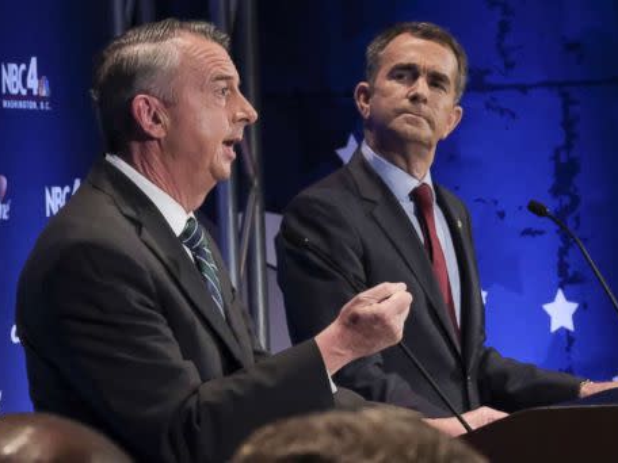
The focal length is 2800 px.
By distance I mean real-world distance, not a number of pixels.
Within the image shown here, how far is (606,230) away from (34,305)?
7544mm

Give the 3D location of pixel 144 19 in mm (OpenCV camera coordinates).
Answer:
(-697, -898, 11847)

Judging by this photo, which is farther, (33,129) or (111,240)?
(33,129)

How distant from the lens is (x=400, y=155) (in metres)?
8.24

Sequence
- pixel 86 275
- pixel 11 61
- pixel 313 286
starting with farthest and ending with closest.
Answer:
pixel 11 61, pixel 313 286, pixel 86 275

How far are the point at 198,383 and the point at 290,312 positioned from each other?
2150 mm

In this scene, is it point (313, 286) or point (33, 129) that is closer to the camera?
point (313, 286)

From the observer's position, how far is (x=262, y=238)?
1261 centimetres

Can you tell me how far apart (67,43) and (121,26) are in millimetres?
430

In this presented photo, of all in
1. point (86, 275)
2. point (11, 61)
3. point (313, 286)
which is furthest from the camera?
point (11, 61)

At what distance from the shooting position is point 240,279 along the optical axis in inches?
479

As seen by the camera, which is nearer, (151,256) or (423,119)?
(151,256)

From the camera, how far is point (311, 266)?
7.50m

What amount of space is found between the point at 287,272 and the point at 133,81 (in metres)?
1.42

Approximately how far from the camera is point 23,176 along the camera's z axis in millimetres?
11366

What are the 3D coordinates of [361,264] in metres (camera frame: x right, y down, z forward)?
(0.14, 0.09, 7.67)

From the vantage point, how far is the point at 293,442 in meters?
2.05

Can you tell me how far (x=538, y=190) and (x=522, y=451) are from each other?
7657mm

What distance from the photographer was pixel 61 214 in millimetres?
5859

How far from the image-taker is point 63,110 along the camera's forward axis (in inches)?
471

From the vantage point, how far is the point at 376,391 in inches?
279

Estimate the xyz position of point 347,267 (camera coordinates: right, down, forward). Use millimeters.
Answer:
(104, 97, 7536)

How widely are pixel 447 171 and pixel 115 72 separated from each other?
708 cm
